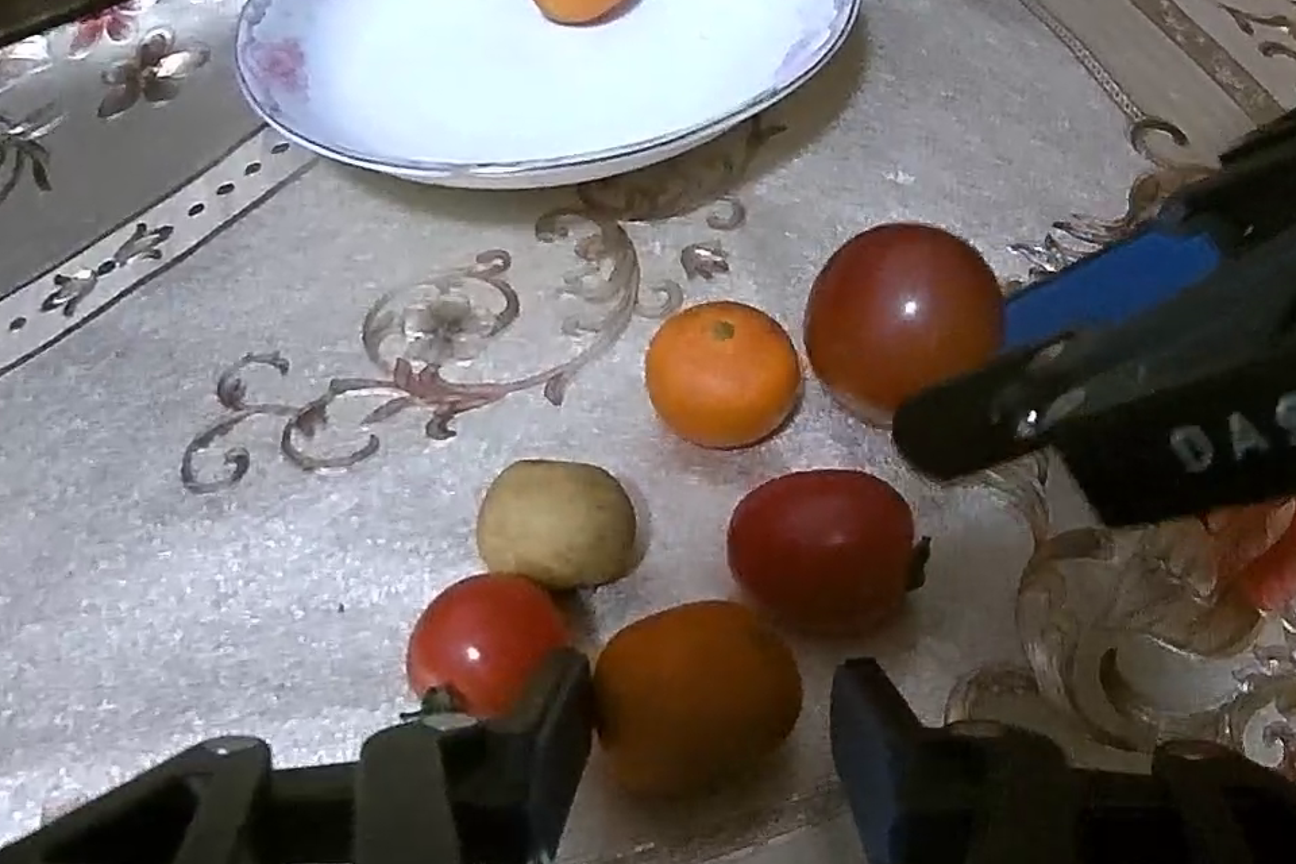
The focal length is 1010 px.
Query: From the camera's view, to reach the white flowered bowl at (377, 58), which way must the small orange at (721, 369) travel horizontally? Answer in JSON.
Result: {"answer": "left"}
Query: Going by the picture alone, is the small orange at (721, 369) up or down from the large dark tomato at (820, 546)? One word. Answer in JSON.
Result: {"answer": "up"}
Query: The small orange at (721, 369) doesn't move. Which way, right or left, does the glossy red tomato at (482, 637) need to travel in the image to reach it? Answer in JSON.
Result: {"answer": "right"}
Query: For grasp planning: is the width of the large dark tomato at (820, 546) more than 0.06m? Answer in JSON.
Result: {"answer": false}
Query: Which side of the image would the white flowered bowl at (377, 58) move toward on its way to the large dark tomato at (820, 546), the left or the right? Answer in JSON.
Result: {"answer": "right"}
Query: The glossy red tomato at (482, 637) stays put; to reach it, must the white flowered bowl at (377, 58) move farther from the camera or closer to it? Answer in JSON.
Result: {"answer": "closer"}
